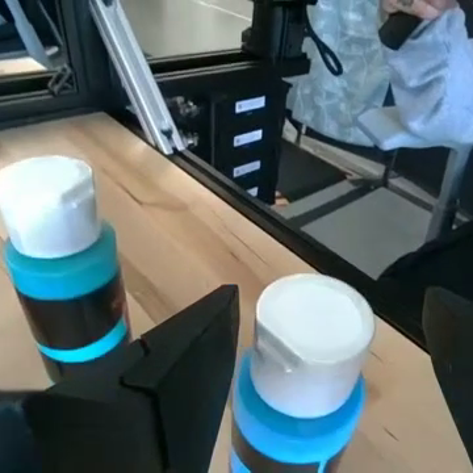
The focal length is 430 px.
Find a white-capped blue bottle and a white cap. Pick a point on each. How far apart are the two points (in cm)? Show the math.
White-capped blue bottle: at (59, 250), depth: about 12.8 cm
White cap: at (45, 185), depth: about 12.3 cm
Offset across the image: about 1.9 cm
Depth offset = 12.8 - 12.3 = 0.5 cm
Total distance = sqrt(offset across the image^2 + depth offset^2) = sqrt(1.9^2 + 0.5^2) = 2.0 cm
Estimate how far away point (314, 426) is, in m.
0.099
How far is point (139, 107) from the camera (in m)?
0.354
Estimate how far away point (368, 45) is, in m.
1.926
